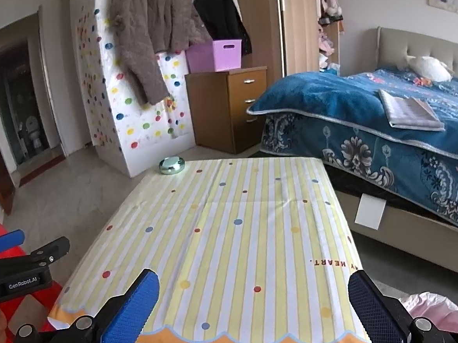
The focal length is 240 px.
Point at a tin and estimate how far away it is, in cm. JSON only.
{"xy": [171, 166], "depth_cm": 56.9}
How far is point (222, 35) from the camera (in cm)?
140.9
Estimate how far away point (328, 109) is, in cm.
56.8
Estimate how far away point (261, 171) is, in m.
0.553
